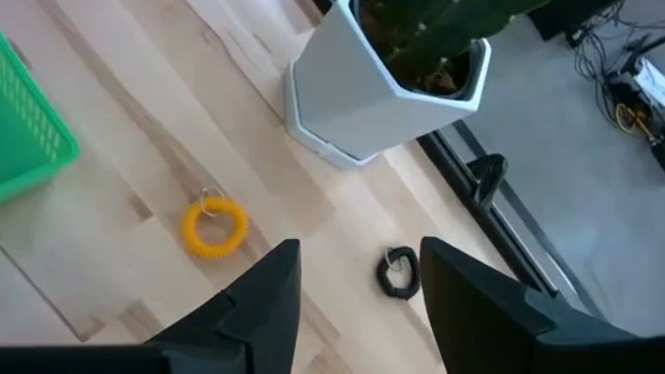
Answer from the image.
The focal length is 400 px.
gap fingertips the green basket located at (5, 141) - 29 cm
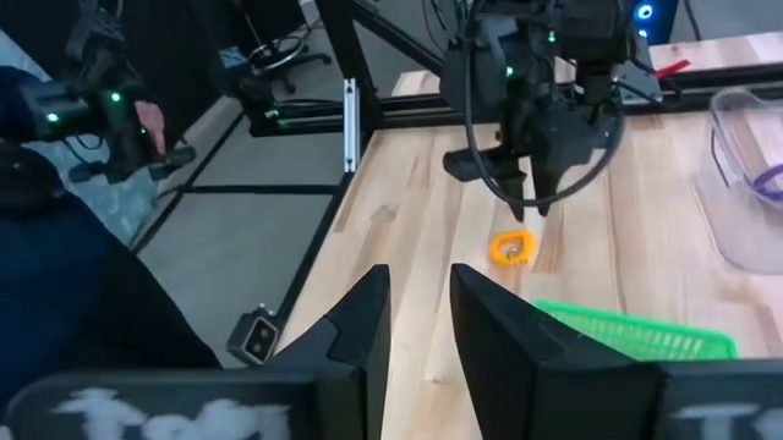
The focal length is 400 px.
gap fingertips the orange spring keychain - 40 cm
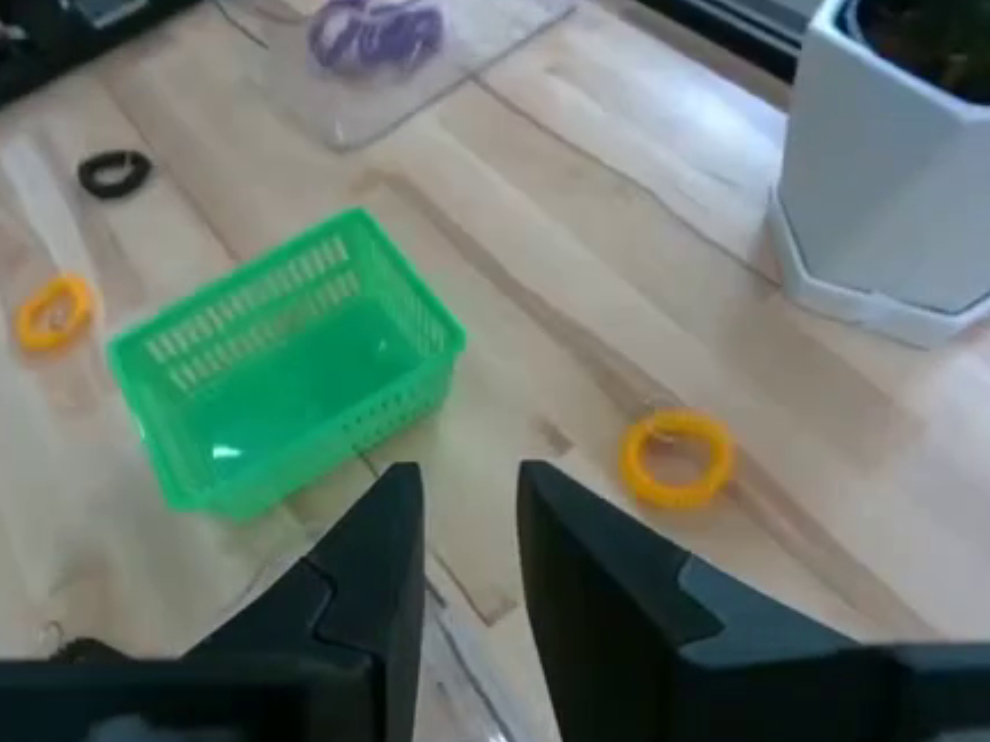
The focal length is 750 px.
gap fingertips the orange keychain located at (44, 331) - 43 cm
